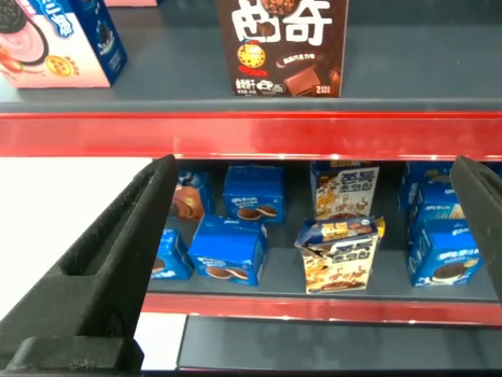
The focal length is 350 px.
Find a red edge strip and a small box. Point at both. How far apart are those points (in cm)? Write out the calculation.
Red edge strip: pixel (306, 308), depth: about 57.0 cm
Small box: pixel (254, 183), depth: about 61.1 cm
Difference across the image: about 22.1 cm
Depth difference = 61.1 - 57.0 = 4.1 cm
Total distance = sqrt(difference across the image^2 + depth difference^2) = sqrt(22.1^2 + 4.1^2) = 22.5 cm
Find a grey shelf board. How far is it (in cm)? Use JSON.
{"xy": [466, 49], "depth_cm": 31.7}
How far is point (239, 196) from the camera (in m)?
0.60
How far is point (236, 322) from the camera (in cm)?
86.7
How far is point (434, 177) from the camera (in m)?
0.57
